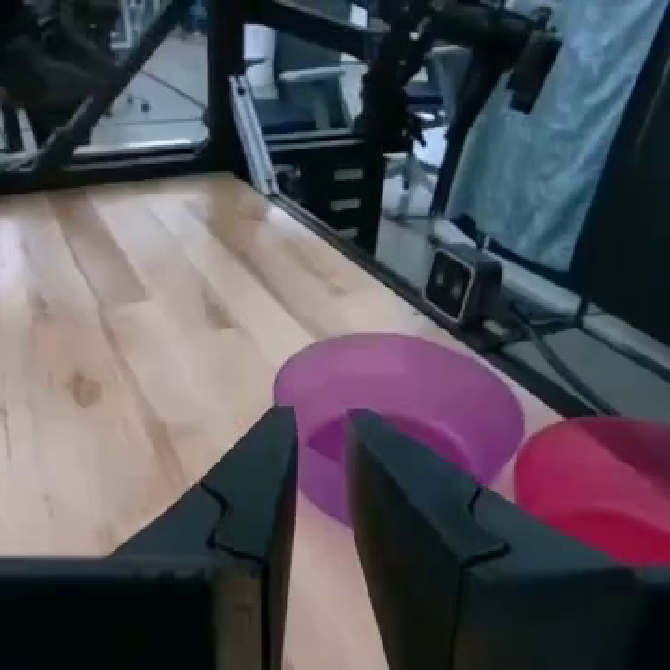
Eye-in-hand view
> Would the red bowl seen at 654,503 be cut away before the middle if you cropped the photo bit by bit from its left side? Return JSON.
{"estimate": "no"}
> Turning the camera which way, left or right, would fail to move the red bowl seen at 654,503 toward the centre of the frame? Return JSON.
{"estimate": "left"}
